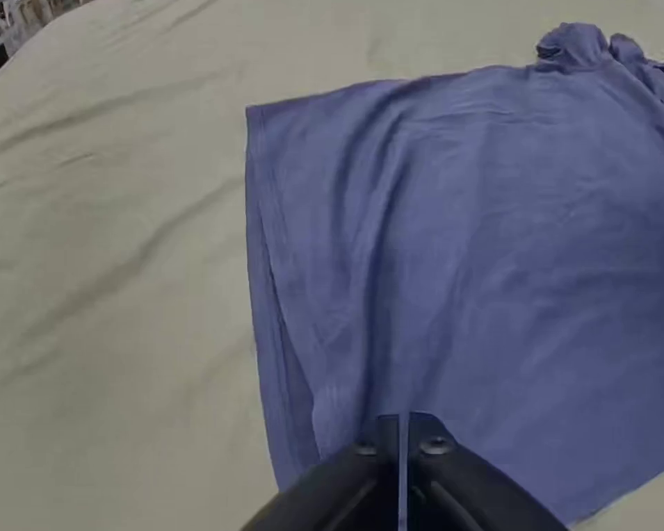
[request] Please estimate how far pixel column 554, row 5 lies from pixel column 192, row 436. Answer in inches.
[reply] About 32.5 inches
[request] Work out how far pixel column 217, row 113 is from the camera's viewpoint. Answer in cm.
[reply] About 41.6 centimetres
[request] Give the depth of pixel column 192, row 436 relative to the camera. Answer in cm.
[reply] About 22.5 centimetres
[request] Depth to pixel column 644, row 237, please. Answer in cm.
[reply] About 21.1 centimetres
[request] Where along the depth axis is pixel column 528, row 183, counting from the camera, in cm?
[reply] About 29.4 centimetres
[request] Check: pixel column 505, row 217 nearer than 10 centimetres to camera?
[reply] No
